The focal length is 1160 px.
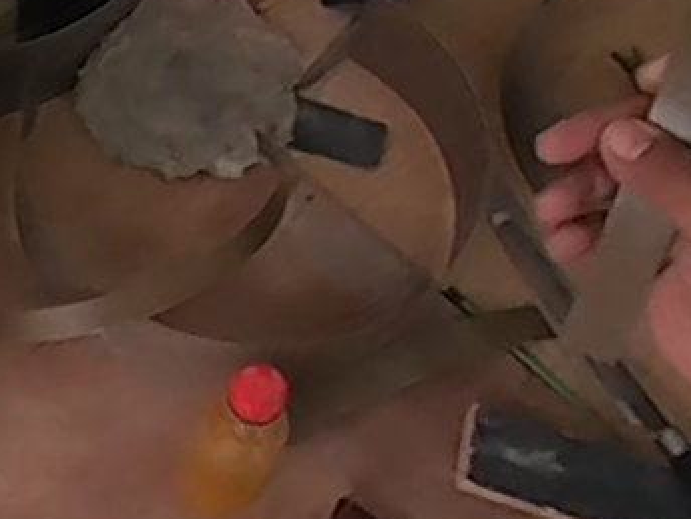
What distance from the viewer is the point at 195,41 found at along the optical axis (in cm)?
93.4

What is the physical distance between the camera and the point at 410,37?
3.052ft

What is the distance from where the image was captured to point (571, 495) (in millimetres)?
799

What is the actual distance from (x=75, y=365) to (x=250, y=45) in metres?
0.329

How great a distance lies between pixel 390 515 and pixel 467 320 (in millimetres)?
153

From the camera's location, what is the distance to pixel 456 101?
0.921 metres

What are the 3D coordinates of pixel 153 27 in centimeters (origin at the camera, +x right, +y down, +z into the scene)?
(-15.4, -18.8, 92.1)

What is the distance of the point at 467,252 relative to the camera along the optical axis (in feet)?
3.021

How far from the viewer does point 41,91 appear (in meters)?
0.872

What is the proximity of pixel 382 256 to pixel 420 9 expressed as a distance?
0.265m

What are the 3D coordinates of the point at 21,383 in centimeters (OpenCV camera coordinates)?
(-21.4, 8.3, 75.2)

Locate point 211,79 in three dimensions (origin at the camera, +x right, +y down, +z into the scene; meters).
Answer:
(-0.106, -0.143, 0.917)

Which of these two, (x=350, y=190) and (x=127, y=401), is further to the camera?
(x=350, y=190)

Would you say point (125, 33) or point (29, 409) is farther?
point (125, 33)

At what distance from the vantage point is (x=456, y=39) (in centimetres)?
101.5

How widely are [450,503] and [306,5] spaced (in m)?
0.434

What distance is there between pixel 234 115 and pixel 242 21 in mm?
105

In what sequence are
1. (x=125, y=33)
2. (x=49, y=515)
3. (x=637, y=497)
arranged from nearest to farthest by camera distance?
(x=49, y=515) → (x=637, y=497) → (x=125, y=33)

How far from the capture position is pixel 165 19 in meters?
0.928

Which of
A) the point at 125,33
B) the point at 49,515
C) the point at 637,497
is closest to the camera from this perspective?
the point at 49,515

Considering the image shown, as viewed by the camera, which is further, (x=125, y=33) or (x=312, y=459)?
(x=125, y=33)

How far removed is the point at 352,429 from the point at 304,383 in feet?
0.144

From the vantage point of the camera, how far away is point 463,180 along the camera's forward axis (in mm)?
923
